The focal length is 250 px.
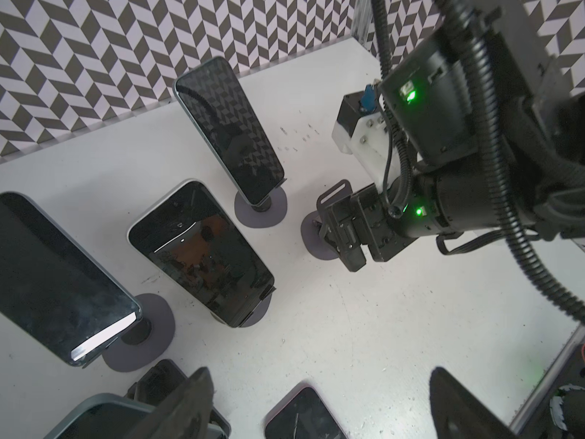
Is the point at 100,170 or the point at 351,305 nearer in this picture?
the point at 351,305

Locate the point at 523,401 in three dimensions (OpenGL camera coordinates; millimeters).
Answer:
(304, -224, -275)

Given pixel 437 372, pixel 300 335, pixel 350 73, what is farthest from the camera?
pixel 350 73

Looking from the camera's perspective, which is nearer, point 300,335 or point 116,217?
point 300,335

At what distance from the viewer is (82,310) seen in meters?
0.244

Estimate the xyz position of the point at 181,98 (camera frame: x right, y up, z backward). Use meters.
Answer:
(-0.108, 0.111, -0.269)

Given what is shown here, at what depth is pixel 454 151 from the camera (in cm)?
13.3

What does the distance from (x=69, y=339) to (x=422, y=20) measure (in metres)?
0.745

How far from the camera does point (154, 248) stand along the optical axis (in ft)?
0.678

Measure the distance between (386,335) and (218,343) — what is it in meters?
0.221

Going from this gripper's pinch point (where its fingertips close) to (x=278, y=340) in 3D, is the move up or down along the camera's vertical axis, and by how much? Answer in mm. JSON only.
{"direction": "down", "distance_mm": 90}

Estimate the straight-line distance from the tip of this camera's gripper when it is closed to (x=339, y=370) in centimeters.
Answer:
24.6

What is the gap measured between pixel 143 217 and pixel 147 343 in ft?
0.636

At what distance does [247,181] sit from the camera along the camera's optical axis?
0.327m

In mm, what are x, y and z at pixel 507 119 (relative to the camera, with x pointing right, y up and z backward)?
(102, 45, -110)

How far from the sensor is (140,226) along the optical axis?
0.653 feet

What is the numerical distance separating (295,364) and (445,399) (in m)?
0.265

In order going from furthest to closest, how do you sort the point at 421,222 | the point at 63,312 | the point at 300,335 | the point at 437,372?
the point at 300,335, the point at 63,312, the point at 421,222, the point at 437,372

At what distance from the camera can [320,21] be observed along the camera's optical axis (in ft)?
1.987

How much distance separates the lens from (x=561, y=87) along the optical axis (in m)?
0.115

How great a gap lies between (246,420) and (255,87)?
544mm

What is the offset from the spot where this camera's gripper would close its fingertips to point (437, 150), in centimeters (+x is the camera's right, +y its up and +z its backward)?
(7.5, 9.5, -4.8)

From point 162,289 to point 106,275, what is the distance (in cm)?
9.9

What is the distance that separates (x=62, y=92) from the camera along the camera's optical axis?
445mm

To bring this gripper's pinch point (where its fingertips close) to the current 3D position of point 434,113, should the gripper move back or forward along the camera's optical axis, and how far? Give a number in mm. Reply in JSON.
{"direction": "forward", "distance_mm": 39}

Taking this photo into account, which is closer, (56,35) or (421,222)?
(421,222)

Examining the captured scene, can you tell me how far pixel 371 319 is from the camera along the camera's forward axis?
0.324 metres
